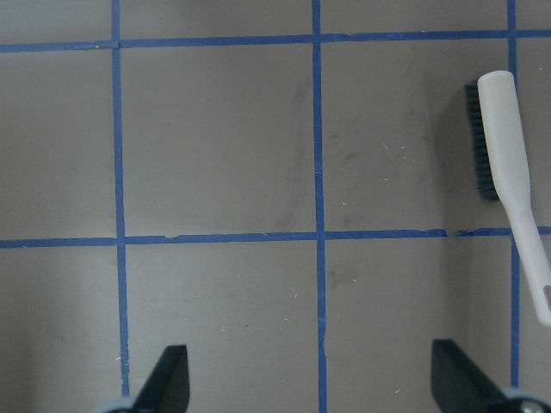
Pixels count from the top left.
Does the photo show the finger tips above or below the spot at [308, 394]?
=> The finger tips appear above the spot at [308, 394] in the photo.
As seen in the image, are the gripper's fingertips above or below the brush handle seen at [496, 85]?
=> The gripper's fingertips appear below the brush handle seen at [496, 85] in the image.
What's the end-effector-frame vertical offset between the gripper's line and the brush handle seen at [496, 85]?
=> In the gripper frame, the vertical correction needed to align with the brush handle seen at [496, 85] is 16.0 cm up.
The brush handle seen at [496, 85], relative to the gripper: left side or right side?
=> From the hand's current position, the brush handle seen at [496, 85] is to the right.
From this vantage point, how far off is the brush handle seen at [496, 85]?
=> The camera sees the brush handle seen at [496, 85] at a depth of 42.6 cm.
